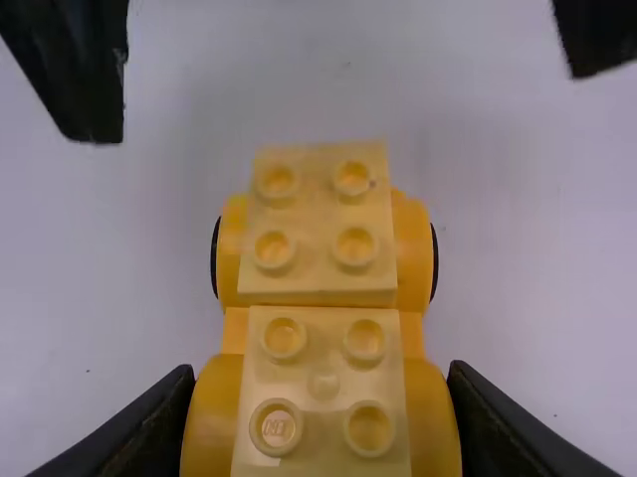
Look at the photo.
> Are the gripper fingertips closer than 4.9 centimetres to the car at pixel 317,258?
yes
